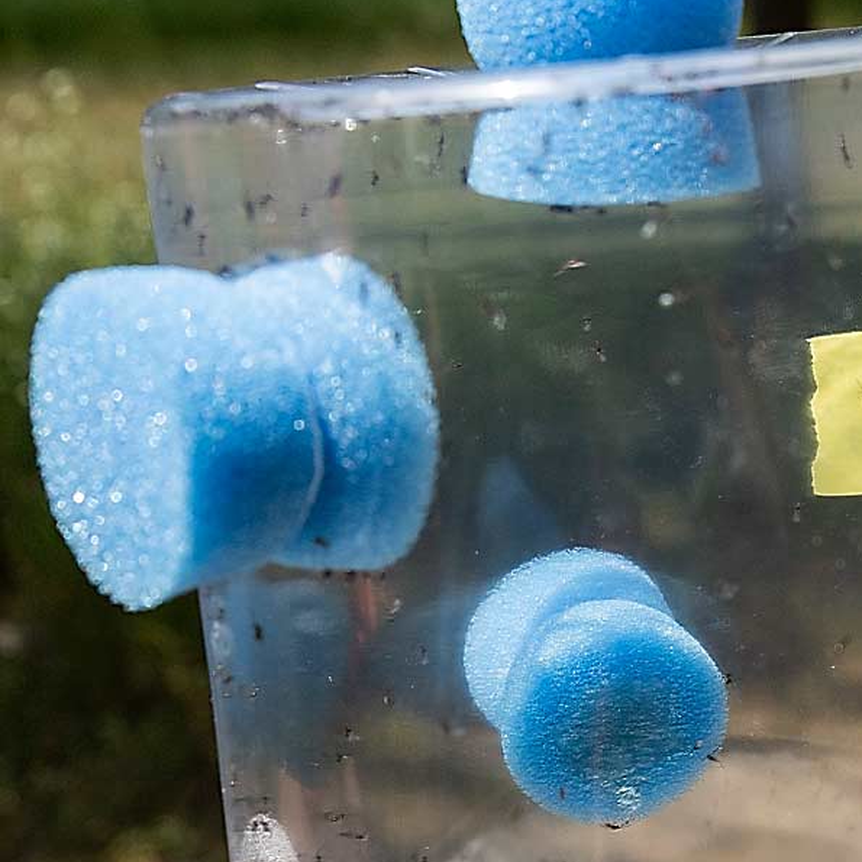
Depth-wise, point (352, 693) or the blue foam plug near (232, 422): which comes first?
[A] the blue foam plug near (232, 422)
[B] point (352, 693)
=> [A]
At what distance from the camera does point (203, 478) appear?
[A] 73.4 cm
[B] 33.9 cm
=> [B]
How far are point (352, 693) and the blue foam plug near (232, 422) from each other?
[A] 8.6 cm
[B] 12.3 cm
=> [A]
Does point (151, 554) sit beyond the 66 cm mark from the camera?
[A] Yes
[B] No
=> [B]
How far is point (151, 554) to point (203, 478)?
=> 1.2 cm
